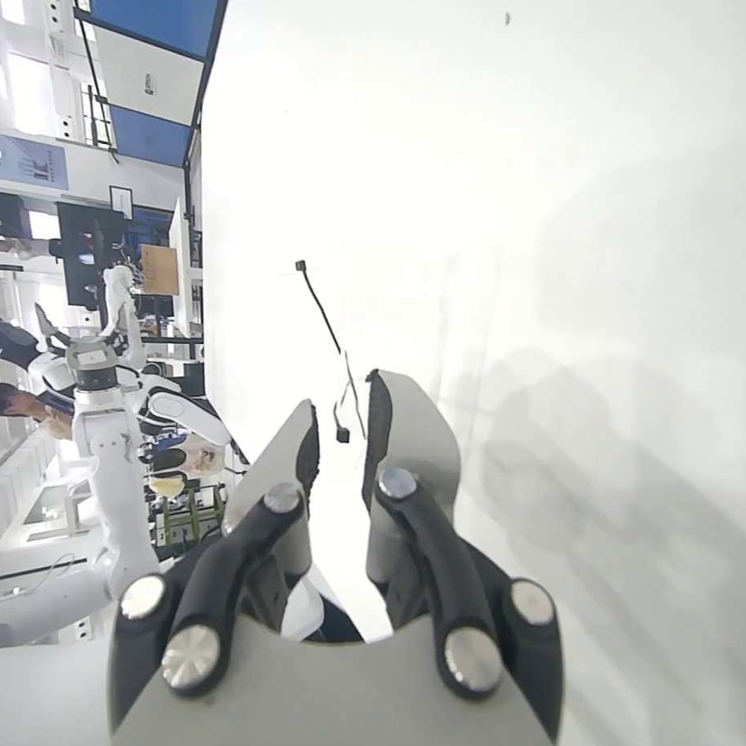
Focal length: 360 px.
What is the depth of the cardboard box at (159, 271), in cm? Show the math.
Physical size ≈ 22.8 cm
Edges: (158, 246), (161, 293)
Size in the image = √((161 − 158)² + (293 − 246)²) = 47 px
Distance = focal length × physical size ÷ size in the image = 360 × 22.8 ÷ 47 = 174.6 cm
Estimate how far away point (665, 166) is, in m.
0.08
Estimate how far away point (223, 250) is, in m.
0.56
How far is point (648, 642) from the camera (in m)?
0.09
